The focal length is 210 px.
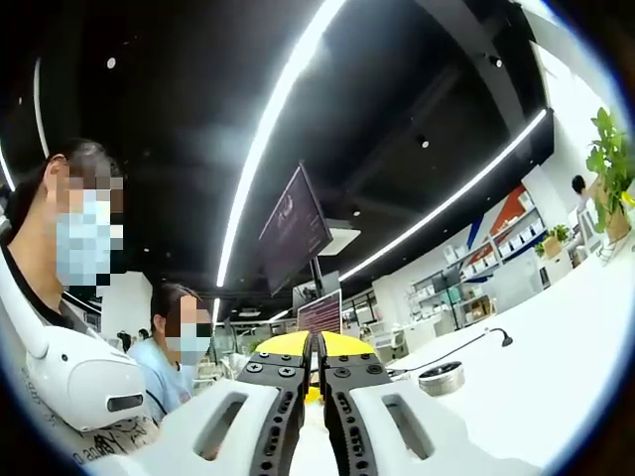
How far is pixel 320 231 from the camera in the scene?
27.86 inches

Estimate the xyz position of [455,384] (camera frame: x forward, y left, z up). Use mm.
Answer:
(139, -146, -153)

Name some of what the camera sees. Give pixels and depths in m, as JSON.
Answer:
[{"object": "lidded jar", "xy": [443, 379], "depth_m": 0.146}]

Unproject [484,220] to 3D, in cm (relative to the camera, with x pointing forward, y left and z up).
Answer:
(392.3, -419.5, 40.9)

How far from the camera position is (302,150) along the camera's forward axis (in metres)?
2.19

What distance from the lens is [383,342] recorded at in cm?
325.6

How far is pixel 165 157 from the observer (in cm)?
179.1

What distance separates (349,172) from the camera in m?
2.56

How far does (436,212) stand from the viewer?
10.688 ft

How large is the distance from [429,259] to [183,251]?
18.723 feet

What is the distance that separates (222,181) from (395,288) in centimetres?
479.9

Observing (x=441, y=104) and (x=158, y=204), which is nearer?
(x=441, y=104)

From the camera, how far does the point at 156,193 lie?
2.15m

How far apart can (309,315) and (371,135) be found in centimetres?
206.6

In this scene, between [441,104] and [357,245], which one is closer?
[441,104]

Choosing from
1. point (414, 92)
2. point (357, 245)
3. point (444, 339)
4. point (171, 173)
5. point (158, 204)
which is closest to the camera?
point (444, 339)

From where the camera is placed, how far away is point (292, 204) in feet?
2.86

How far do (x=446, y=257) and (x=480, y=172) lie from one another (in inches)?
107.59
